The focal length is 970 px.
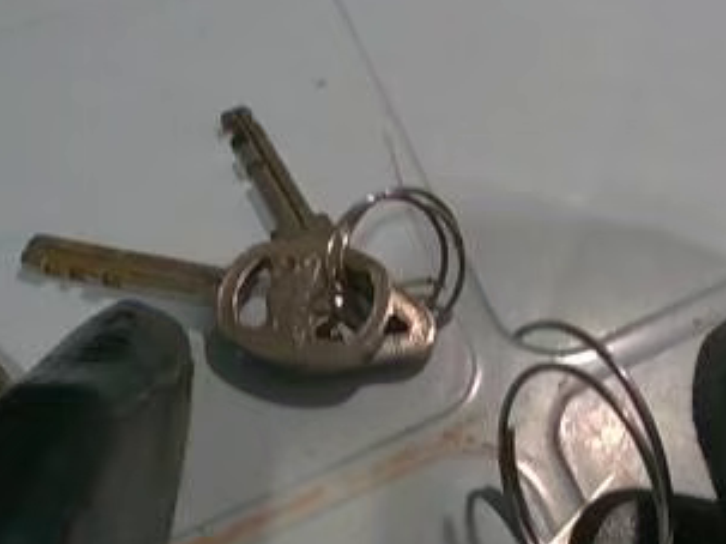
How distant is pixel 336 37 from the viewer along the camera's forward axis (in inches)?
6.90

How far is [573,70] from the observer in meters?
0.17

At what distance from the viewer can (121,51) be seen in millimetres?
172

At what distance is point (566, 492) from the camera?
0.12 m

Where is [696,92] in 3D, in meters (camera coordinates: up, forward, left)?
(0.030, 0.167, -0.056)

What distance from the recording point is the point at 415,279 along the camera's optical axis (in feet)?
0.45

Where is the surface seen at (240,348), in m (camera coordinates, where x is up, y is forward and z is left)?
(-0.010, 0.130, 0.016)

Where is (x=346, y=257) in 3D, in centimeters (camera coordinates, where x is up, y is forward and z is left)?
(0.2, 13.7, 0.2)

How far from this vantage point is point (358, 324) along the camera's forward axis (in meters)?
0.13

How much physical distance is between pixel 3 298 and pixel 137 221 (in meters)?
0.02

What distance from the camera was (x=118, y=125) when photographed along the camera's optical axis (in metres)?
0.16

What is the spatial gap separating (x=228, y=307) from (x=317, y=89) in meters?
0.05

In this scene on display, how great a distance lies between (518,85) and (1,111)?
0.283 ft

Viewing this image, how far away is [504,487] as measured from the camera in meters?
0.12

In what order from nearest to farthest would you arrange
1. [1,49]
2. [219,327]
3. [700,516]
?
[700,516]
[219,327]
[1,49]

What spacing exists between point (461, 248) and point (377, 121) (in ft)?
0.10

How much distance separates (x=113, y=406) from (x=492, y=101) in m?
0.10

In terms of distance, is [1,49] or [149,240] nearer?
[149,240]

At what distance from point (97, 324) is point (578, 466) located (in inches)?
2.36

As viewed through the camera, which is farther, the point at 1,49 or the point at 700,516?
the point at 1,49

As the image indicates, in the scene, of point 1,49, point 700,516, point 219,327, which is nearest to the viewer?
point 700,516

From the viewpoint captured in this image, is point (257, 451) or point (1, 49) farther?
point (1, 49)

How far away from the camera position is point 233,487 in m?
0.12
